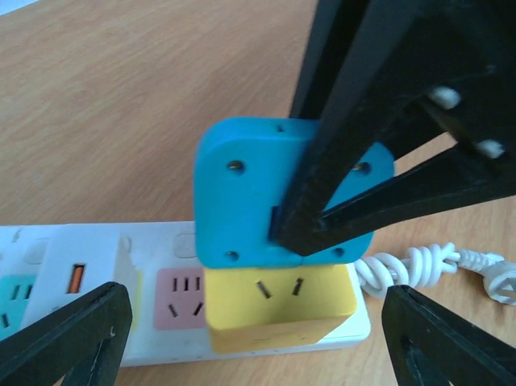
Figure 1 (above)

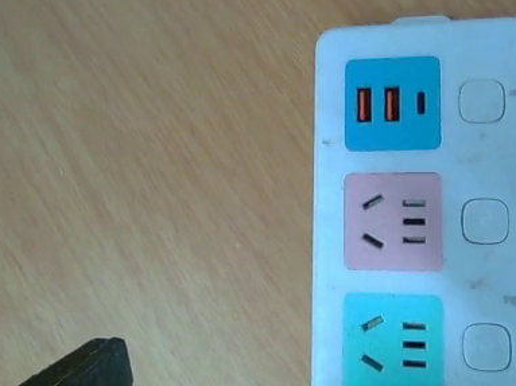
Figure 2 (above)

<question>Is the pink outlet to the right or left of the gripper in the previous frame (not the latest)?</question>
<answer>Left.</answer>
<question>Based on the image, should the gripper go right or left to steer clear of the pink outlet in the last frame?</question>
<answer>Left.</answer>
